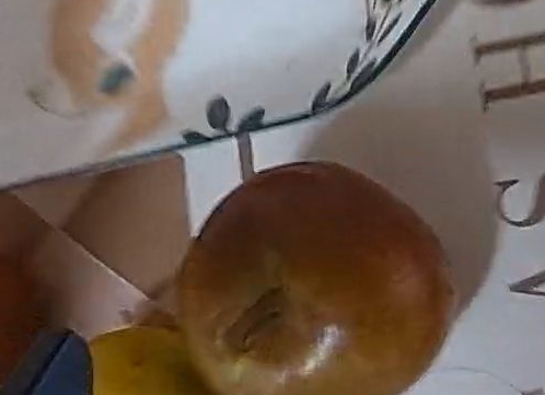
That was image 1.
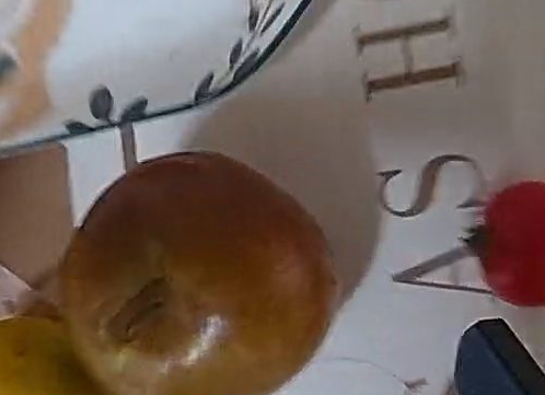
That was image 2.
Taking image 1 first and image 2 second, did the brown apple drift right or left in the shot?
left

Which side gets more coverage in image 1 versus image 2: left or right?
left

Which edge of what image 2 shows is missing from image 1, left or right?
right

